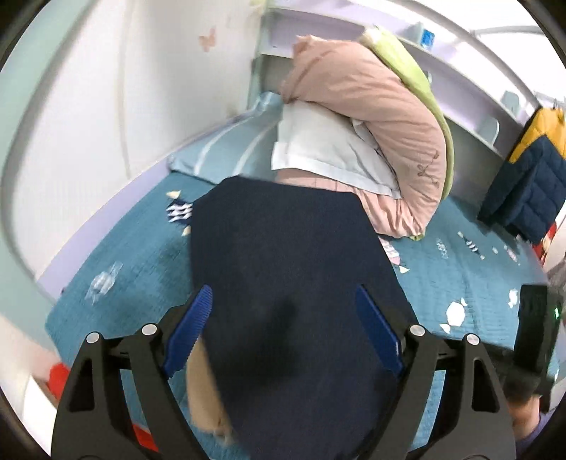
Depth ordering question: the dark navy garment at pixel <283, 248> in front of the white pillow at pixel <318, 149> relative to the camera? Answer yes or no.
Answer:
Yes
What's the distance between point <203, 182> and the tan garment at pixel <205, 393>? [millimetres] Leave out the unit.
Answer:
483
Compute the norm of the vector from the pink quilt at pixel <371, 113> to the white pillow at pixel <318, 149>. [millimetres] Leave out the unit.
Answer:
155
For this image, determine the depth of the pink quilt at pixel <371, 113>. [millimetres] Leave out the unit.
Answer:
420
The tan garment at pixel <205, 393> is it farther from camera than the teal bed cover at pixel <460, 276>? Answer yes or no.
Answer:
No
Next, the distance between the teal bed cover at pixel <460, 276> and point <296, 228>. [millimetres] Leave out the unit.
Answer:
614
